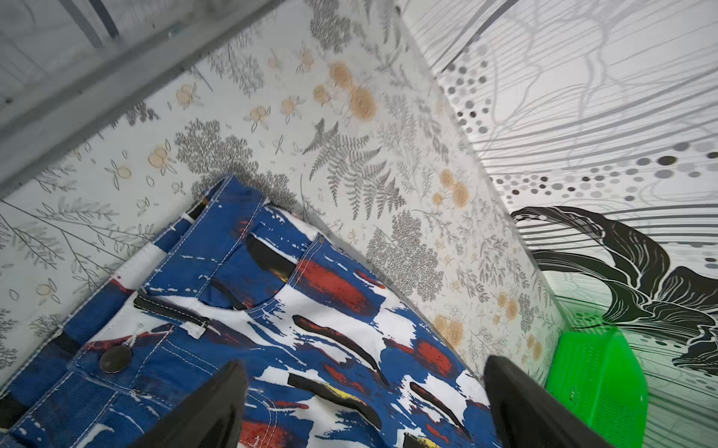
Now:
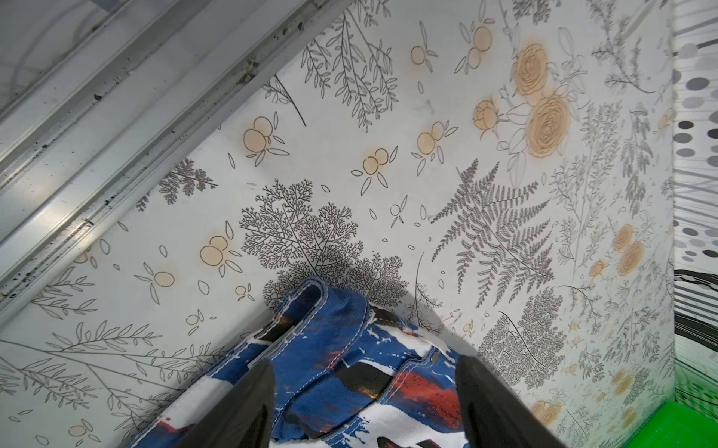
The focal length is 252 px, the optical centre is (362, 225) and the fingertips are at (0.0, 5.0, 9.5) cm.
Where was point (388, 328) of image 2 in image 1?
[280, 210]
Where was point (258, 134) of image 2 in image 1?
[185, 93]
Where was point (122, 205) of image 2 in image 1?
[100, 124]
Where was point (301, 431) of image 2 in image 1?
[226, 299]
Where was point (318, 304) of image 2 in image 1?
[226, 180]
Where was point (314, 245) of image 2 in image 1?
[225, 160]
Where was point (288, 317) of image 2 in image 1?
[209, 201]
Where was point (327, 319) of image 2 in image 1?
[235, 195]
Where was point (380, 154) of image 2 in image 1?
[260, 110]
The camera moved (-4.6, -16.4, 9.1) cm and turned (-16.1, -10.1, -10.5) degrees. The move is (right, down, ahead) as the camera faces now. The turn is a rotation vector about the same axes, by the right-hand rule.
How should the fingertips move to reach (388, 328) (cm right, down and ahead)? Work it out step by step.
Match in image 1: (280, 210)
Lens distortion: small
Without the rotation = (280, 210) rotated by (16.1, 10.1, 10.5) degrees = (334, 127)
Parallax in y = 127 − 328 = -201 px
Pixels from centre = 127 − 225 = -98 px
Depth = (focal length × move down − pixels from centre × move ahead) / parallax = (252 × (-16.4) − (-98) × 9.1) / (-201) = (-4132.8 − (-891.8)) / (-201) = -3241 / (-201) = 16.1 cm
Right of the camera ≈ 1.7 cm
Down from the camera ≈ 6.2 cm
Offset = (right, down, depth) − fingertips = (1.7, 6.2, 16.1) − (0.0, 5.0, 9.5) = (1.7, 1.2, 6.6) cm
If I closed now, would that point be between the fingertips? no
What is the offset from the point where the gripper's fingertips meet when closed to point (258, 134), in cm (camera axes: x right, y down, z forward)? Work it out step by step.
Match in image 1: (185, 93)
Lens distortion: small, but non-square pixels can throw off triangulation
Depth by eye ≈ 12.6 cm
Right of the camera ≈ -5.2 cm
Down from the camera ≈ -4.2 cm
Offset = (right, down, depth) − fingertips = (-5.2, -4.2, 12.6) − (0.0, 5.0, 9.5) = (-5.2, -9.2, 3.1) cm
If I closed now, would that point be between the fingertips? no
